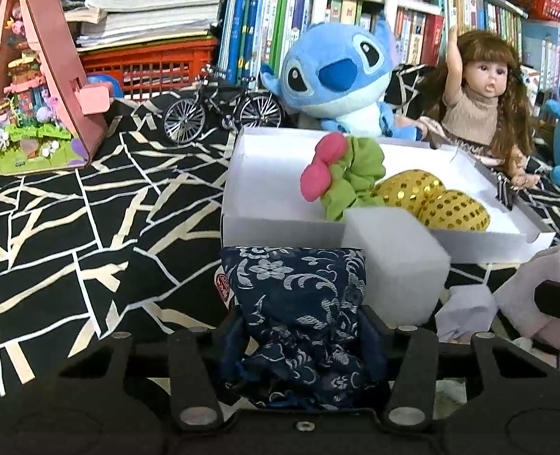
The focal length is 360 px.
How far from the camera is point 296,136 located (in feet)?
1.43

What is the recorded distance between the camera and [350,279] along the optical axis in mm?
149

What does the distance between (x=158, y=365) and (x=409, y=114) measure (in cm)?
59.0

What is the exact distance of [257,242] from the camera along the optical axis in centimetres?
25.4

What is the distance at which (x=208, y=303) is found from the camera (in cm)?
22.1

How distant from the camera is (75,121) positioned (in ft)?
1.19

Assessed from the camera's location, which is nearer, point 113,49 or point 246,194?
point 246,194

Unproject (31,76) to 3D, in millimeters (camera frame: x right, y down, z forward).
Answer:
(-310, -183, 328)

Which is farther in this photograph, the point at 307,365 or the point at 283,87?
the point at 283,87

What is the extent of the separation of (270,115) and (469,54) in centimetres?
31.5

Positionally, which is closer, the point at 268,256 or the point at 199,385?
the point at 199,385

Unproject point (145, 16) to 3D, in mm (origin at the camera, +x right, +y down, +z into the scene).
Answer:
(-195, -295, 411)

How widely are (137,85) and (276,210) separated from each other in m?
0.33

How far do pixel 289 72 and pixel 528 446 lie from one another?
449 millimetres

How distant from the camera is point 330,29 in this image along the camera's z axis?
0.40 m

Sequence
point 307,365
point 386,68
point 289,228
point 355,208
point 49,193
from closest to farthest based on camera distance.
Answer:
point 307,365, point 355,208, point 289,228, point 49,193, point 386,68

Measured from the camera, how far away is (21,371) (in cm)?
15.3

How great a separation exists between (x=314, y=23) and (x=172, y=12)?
0.20 meters

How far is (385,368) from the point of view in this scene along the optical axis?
0.318 ft

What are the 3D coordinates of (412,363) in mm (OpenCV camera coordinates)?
(31, 33, 76)

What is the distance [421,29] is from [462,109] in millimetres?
168

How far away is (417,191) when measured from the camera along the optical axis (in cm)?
31.5

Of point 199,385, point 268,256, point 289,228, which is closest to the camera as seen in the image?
point 199,385
